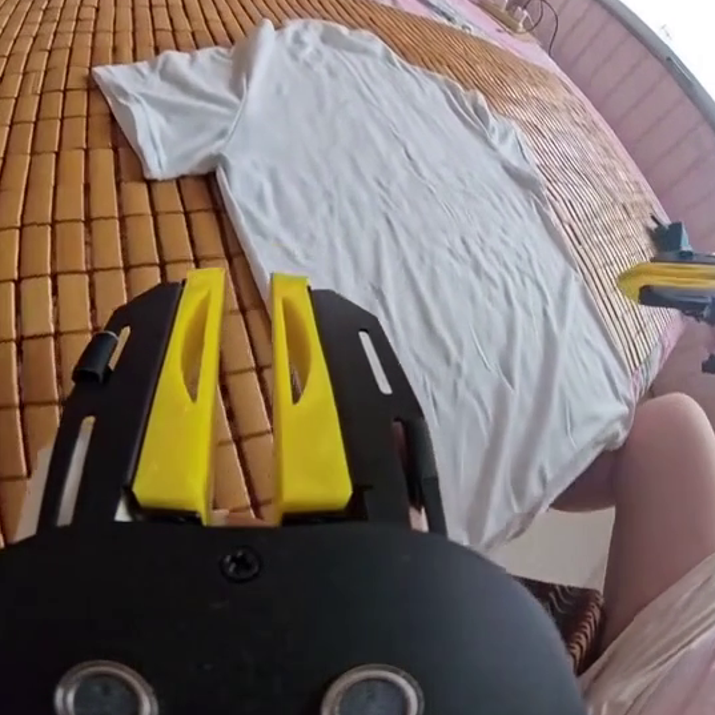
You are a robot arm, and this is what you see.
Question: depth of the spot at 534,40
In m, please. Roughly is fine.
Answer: 1.21

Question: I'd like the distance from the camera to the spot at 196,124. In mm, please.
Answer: 279

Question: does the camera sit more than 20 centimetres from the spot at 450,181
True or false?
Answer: true

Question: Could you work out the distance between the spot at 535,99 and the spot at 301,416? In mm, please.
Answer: 1104

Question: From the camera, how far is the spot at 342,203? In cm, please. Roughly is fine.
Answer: 33

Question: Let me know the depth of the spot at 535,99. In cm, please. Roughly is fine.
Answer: 80

